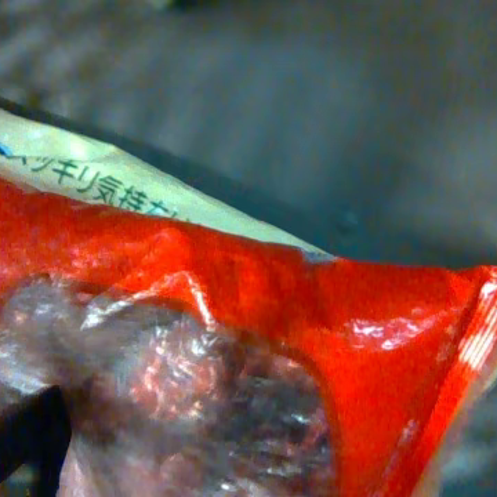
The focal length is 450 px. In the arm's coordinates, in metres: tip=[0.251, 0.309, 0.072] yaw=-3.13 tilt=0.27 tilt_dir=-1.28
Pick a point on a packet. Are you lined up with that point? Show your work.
Packet: pixel (195, 326)
Spot straight below the gripper: (288, 407)
Error right in the image: about -0.020 m
Error up in the image: about 0.017 m
Image right, in the arm's axes = (cos(yaw), sin(yaw)) = (cos(-3.13), sin(-3.13)) = (-1.000, -0.012)
Image up, in the arm's axes = (-sin(yaw), cos(yaw)) = (0.012, -1.000)
Move = error right * image right + error up * image up = -0.020 * (-1.000, -0.012) + 0.017 * (0.012, -1.000) = (0.020, -0.017) m
New position = tip + move = (0.251, 0.309) + (0.020, -0.017) = (0.271, 0.292) m
Distance to move = sqrt(0.020^2 + (-0.017)^2) = 0.026 m
Lined up (within 0.02 m)? 0.026 >= 0.02, so no
